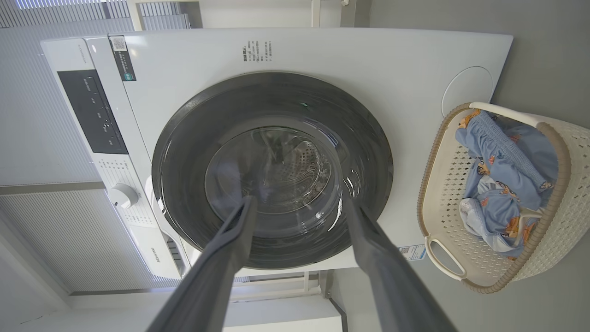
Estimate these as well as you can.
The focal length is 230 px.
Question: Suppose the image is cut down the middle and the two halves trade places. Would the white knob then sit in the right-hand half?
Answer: yes

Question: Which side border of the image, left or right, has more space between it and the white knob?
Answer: right

